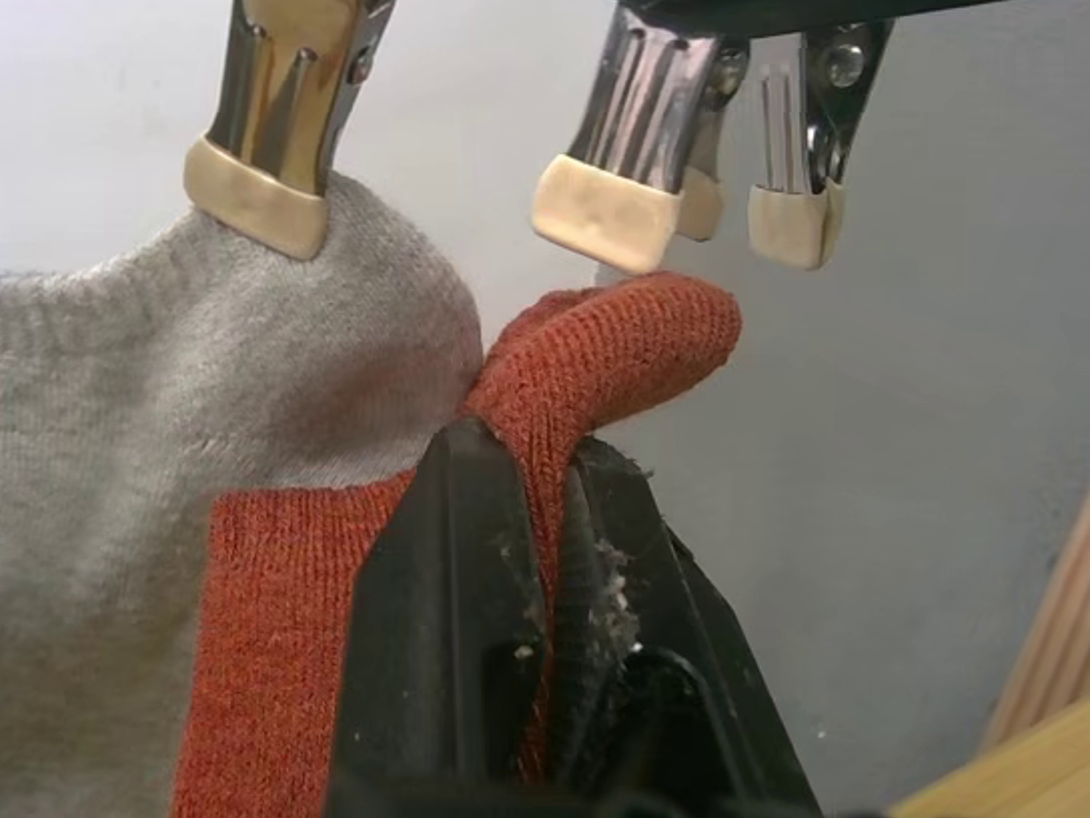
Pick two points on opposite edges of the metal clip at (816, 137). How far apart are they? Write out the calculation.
True span ≈ 1.6 cm
Edges: (764, 124), (852, 146)
Apparent span = sqrt((852 - 764)^2 + (146 - 124)^2) = 91 px
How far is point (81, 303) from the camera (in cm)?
10.1
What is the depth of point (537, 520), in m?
0.079
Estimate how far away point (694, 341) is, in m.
0.097
